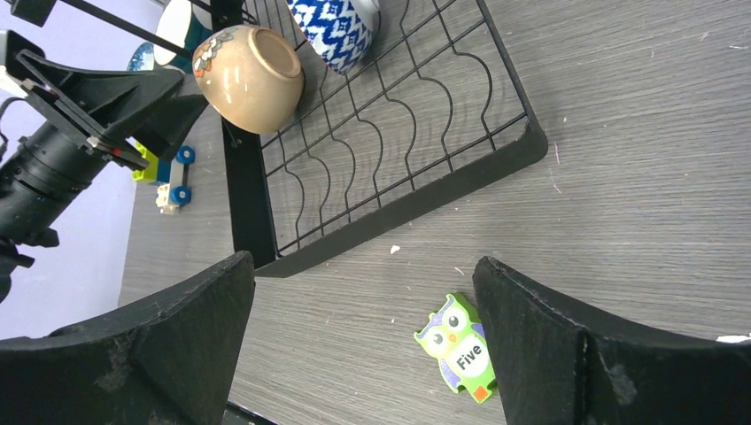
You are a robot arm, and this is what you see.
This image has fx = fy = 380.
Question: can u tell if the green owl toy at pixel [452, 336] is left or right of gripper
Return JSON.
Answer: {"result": "right"}

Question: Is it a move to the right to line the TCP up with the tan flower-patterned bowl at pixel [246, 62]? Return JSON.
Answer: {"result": false}

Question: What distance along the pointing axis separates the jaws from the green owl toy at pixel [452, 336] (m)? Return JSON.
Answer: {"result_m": 0.03}

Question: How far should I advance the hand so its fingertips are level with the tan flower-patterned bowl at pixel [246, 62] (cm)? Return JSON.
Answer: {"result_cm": 26}

